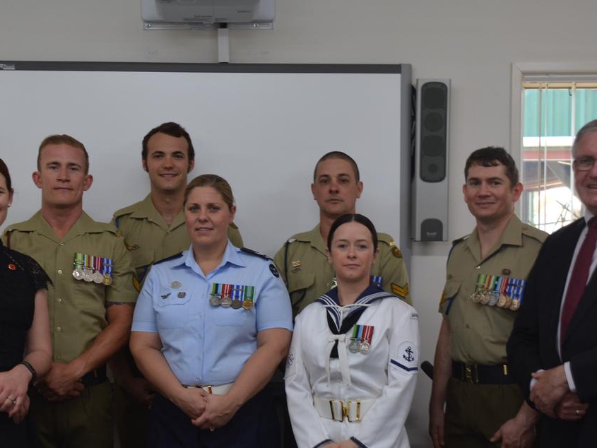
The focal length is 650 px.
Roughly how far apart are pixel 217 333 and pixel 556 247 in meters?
1.18

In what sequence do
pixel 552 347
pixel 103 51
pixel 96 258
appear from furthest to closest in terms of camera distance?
pixel 103 51 → pixel 96 258 → pixel 552 347

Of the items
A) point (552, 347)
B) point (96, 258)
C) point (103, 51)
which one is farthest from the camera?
point (103, 51)

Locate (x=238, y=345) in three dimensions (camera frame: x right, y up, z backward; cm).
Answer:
(-21, -42, -223)

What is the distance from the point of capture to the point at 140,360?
7.25 ft

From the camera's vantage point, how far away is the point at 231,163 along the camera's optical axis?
3304mm

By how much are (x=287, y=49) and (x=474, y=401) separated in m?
1.98

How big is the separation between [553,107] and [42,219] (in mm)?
2730

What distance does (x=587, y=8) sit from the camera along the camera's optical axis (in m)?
3.58

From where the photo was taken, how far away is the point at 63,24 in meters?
3.28

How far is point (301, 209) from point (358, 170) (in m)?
0.36

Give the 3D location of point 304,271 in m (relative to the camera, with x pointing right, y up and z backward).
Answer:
(0.02, -0.21, -2.80)

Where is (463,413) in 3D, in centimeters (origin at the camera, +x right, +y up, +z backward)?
(62, -72, -248)

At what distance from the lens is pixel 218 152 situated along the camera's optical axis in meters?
3.30

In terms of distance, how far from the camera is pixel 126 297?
251cm

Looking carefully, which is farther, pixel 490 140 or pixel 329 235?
pixel 490 140

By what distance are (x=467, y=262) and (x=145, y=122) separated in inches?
67.3

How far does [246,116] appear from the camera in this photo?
3314mm

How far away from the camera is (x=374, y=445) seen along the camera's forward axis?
2.05 m

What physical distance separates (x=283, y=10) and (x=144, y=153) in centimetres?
112

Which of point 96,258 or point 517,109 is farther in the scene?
point 517,109

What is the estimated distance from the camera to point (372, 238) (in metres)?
2.27

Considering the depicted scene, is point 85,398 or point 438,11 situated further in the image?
point 438,11
